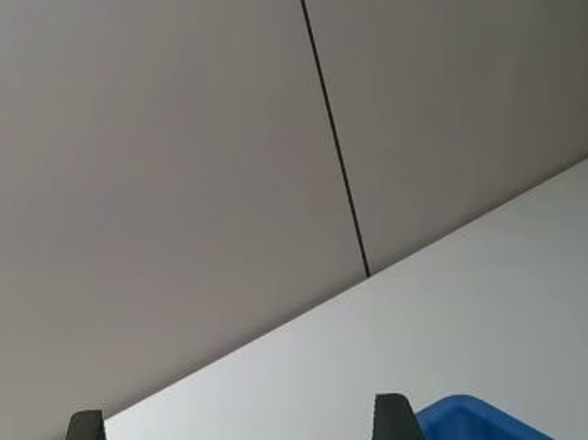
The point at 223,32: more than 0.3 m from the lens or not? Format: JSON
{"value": true}
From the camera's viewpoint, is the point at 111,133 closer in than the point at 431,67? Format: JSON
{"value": true}
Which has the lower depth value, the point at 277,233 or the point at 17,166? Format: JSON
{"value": "point at 17,166"}
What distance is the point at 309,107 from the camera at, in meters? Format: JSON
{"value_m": 0.598}
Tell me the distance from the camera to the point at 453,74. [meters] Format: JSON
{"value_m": 0.682}
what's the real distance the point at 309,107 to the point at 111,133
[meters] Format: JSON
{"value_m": 0.186}
